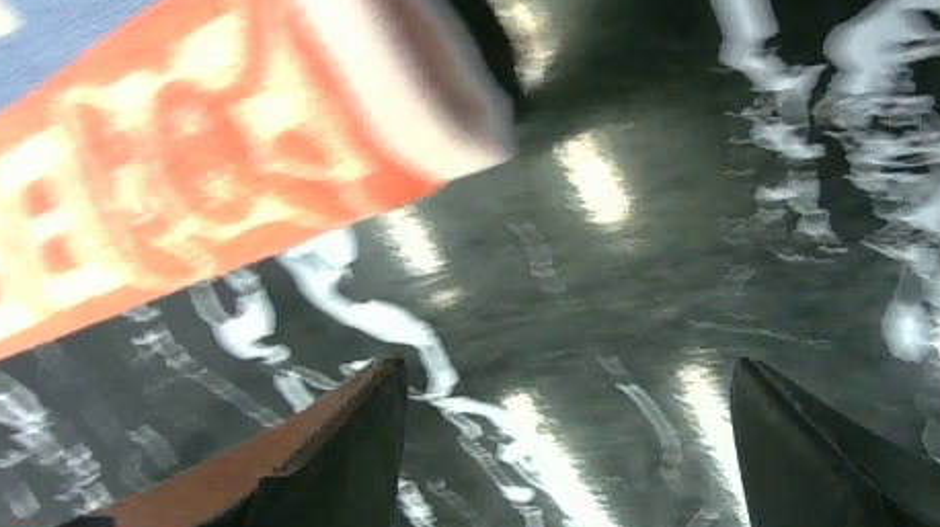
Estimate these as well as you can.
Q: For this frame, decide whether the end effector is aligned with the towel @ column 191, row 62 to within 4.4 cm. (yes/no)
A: No
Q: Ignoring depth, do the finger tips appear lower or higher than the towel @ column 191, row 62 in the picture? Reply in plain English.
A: In the picture, the finger tips appear lower than the towel @ column 191, row 62.
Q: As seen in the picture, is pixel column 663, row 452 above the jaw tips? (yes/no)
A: No.
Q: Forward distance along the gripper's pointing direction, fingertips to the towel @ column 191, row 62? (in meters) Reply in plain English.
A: In the pointing direction, the distance still to close between the jaws and the towel @ column 191, row 62 is 0.056 m.
